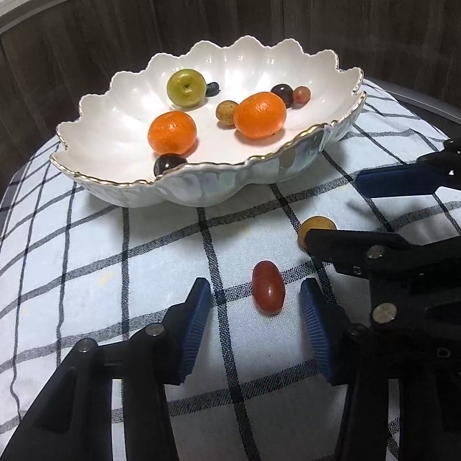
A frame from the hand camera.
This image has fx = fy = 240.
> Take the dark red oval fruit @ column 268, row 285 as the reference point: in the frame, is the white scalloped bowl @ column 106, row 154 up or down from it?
up
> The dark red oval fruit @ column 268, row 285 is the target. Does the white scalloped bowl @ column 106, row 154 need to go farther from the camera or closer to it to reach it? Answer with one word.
closer
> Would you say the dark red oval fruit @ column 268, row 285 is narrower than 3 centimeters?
yes
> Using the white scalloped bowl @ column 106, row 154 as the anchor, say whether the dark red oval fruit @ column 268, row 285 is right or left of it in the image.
right
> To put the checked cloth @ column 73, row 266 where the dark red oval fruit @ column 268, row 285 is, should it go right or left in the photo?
right
